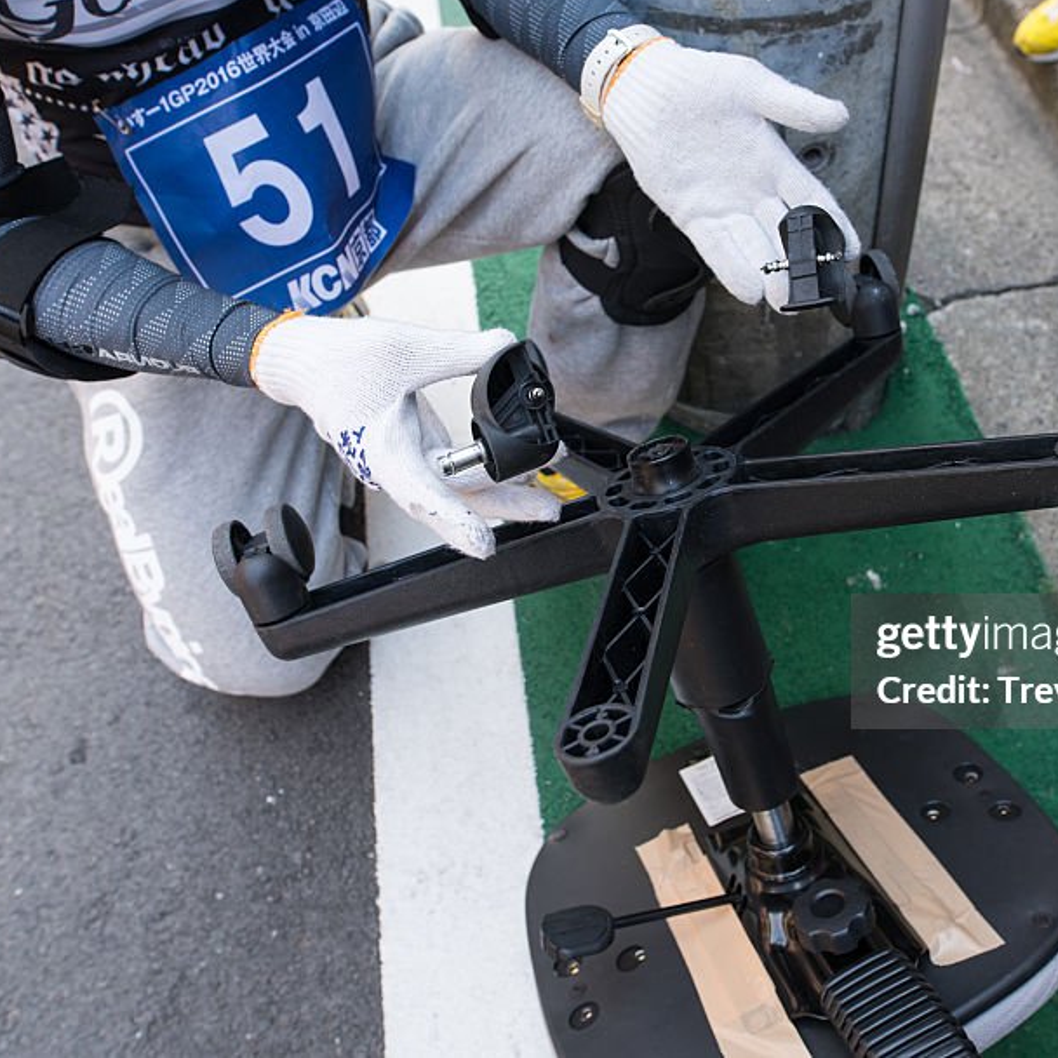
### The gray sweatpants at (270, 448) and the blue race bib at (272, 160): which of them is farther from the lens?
the gray sweatpants

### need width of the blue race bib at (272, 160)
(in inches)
8.4 inches

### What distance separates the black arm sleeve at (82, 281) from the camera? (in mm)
930 millimetres

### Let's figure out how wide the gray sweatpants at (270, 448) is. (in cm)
45.2 centimetres

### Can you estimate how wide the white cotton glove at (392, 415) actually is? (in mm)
122 millimetres

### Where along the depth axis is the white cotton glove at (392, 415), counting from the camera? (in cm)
89.2 centimetres

